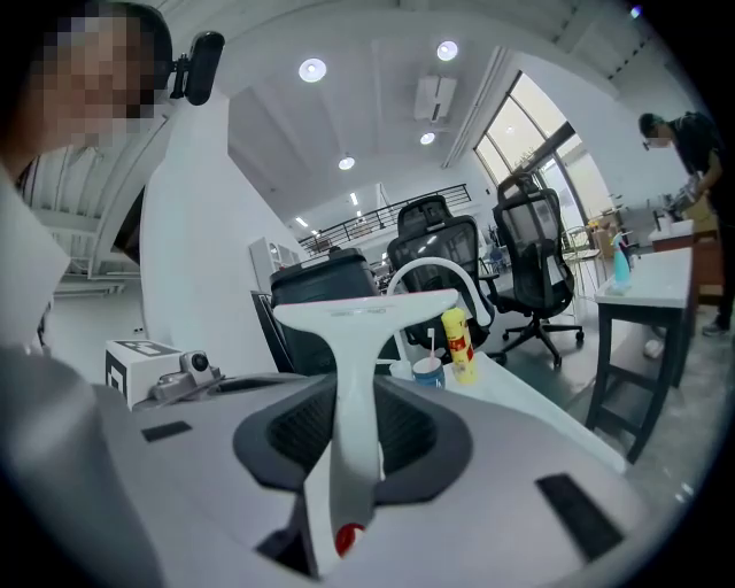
Query: Is the squeegee seen at (369, 312) less than 2 inches away from where the picture was taken? Return a boolean.
Result: false
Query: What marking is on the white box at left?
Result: A black square marker pattern
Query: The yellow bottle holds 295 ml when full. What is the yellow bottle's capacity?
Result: The yellow bottle's capacity is 295 ml.
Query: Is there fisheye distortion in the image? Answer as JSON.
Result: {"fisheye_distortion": true}
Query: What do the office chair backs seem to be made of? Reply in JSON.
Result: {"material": "mesh"}
